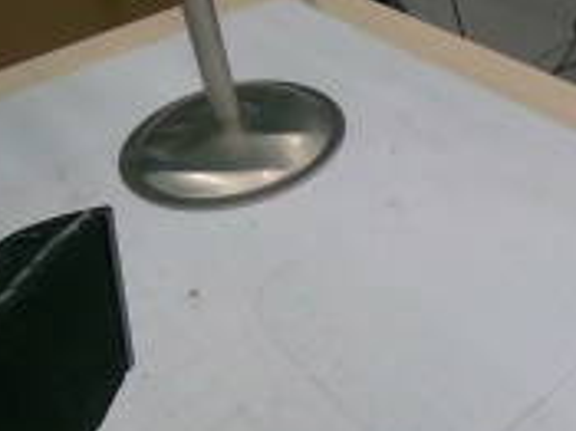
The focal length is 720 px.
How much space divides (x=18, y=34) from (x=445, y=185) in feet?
5.60

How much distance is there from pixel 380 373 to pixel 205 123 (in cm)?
23.8

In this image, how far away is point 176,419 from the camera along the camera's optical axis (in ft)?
1.00

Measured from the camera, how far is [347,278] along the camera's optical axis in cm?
35.0

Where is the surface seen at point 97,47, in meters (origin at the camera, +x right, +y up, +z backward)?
(-0.169, 0.152, -0.670)

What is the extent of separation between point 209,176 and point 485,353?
0.21m

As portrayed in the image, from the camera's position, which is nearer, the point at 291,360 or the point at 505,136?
the point at 291,360

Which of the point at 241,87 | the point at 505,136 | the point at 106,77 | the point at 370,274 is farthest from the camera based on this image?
the point at 106,77

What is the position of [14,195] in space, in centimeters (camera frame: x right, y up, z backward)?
(-16.7, 1.2, -46.7)

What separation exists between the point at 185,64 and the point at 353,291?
0.994ft

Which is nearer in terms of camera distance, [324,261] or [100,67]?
[324,261]

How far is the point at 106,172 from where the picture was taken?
0.47 meters

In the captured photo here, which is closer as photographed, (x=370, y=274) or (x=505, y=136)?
(x=370, y=274)

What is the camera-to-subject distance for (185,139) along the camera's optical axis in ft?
1.54

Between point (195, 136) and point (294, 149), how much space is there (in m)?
0.07

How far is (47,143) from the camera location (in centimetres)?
51.3

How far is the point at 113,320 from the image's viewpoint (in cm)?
9.1

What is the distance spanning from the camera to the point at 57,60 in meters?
0.66

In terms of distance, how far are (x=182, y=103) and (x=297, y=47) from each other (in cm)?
11.3

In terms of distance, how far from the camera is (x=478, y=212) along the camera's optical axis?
369 mm

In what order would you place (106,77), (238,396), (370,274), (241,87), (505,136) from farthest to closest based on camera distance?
(106,77), (241,87), (505,136), (370,274), (238,396)

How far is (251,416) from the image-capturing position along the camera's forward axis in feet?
0.97

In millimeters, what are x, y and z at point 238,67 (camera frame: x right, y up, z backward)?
(-36, 114, -559)
